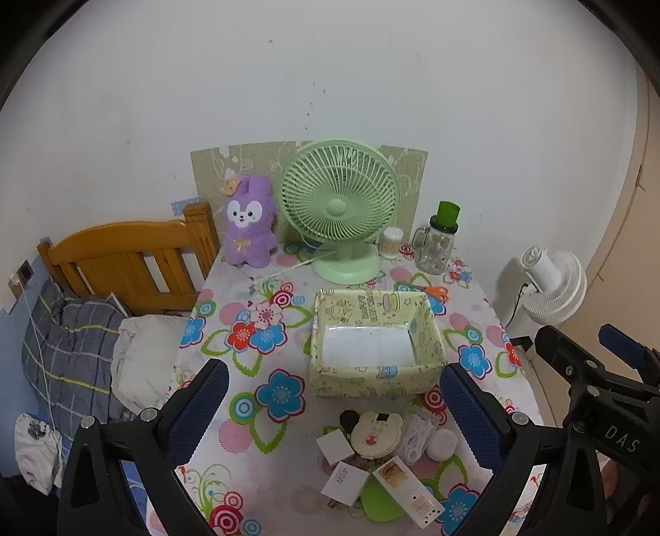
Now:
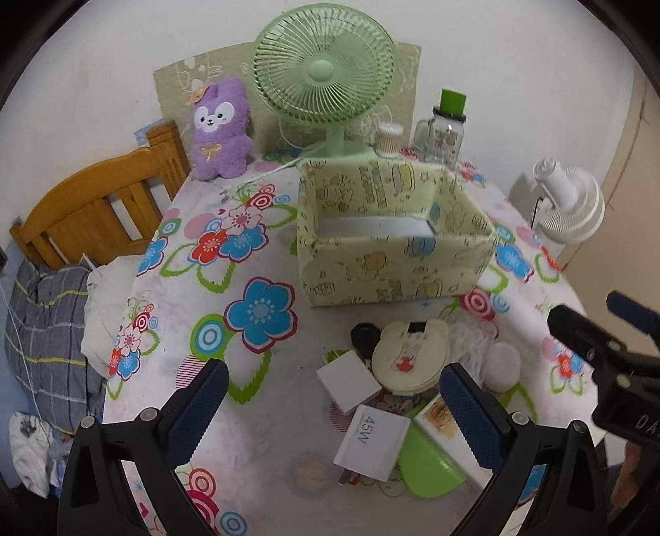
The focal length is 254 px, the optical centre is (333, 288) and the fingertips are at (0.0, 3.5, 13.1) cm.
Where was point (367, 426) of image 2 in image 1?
[342, 474]
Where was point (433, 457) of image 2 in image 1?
[382, 497]
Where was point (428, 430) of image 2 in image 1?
[380, 480]
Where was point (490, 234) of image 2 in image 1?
[441, 360]
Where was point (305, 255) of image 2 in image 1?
[314, 374]
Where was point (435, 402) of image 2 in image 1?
[387, 464]
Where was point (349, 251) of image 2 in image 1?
[341, 376]
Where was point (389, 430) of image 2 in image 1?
[356, 478]
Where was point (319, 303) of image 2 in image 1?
[320, 394]
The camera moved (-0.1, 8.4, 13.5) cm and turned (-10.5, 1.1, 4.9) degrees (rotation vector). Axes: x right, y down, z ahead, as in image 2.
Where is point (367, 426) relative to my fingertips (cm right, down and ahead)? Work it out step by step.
Same point in image 1: (342, 474)
Lens distortion: too large to triangulate
Depth: about 17.9 cm
Right of the camera: about 2.7 cm
Down from the camera: about 11.0 cm
Offset = (right, down, depth) - fingertips = (2.7, 11.0, 17.9) - (0.0, 3.5, 13.1) = (2.7, 7.5, 4.8) cm
If I closed now, would that point be between the fingertips? no
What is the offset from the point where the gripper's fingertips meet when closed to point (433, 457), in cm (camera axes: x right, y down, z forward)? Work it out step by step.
Same point in image 1: (382, 497)
Lens distortion: too large to triangulate
Depth: about 17.4 cm
Right of the camera: about 8.8 cm
Down from the camera: about 14.9 cm
Offset = (right, down, depth) - fingertips = (8.8, 14.9, 17.4) - (0.0, 3.5, 13.1) = (8.8, 11.4, 4.3) cm
If I closed now, would that point be between the fingertips? no
